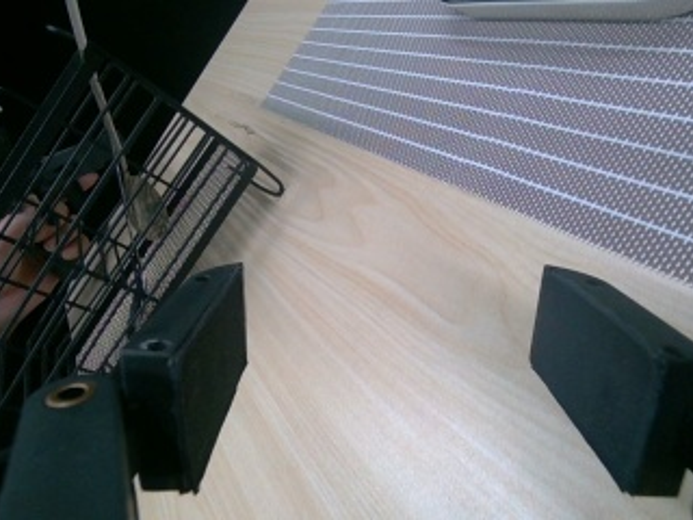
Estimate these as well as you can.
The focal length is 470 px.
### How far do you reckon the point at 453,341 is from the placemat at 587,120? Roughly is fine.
100 mm.

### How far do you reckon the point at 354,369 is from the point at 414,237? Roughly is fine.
66 mm.

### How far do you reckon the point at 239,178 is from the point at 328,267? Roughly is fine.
84 mm.

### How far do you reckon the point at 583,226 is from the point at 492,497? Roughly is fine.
96 mm.

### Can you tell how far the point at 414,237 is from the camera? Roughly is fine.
217 mm.

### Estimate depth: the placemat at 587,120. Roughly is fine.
181 mm.

